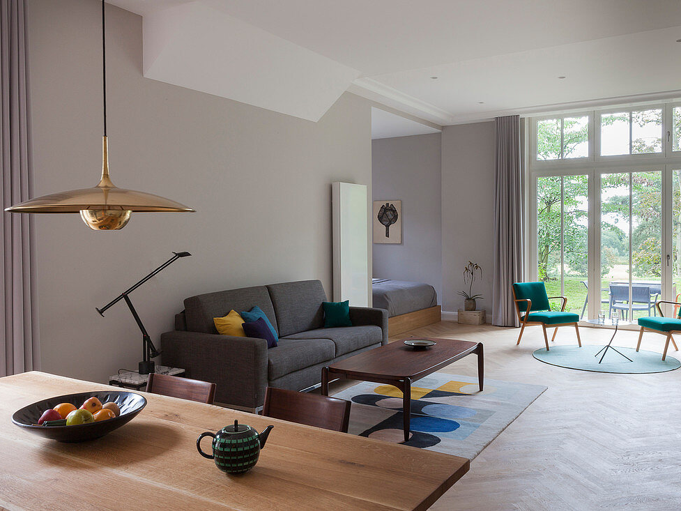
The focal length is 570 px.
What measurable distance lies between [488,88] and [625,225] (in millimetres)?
2778

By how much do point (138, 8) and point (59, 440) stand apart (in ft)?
11.3

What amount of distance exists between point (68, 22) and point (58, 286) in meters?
1.75

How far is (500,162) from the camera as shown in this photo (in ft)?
27.0

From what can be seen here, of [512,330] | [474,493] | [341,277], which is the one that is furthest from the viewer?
[512,330]

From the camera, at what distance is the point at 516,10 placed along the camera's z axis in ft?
13.4

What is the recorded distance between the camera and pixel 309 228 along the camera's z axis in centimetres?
622

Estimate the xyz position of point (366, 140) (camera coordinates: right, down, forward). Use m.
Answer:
(0.33, -1.44, 7.10)

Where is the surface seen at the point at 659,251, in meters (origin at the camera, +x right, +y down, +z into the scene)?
(4.28, -0.06, 7.51)

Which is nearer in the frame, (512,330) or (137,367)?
(137,367)

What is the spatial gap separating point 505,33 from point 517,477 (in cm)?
338

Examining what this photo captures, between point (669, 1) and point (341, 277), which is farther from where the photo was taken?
point (341, 277)

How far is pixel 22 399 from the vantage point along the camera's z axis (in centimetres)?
223

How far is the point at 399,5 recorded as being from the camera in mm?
4010

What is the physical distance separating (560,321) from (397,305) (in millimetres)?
2124

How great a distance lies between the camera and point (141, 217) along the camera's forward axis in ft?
14.3

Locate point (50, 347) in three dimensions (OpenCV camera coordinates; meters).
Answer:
(-1.89, 0.60, 3.77)

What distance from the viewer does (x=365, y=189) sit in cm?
693

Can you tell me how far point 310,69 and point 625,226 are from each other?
4.99 metres

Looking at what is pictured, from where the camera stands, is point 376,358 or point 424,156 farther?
point 424,156

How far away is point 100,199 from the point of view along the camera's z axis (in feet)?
5.07

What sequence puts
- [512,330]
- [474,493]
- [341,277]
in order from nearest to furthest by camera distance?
[474,493] → [341,277] → [512,330]

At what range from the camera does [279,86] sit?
5.31m
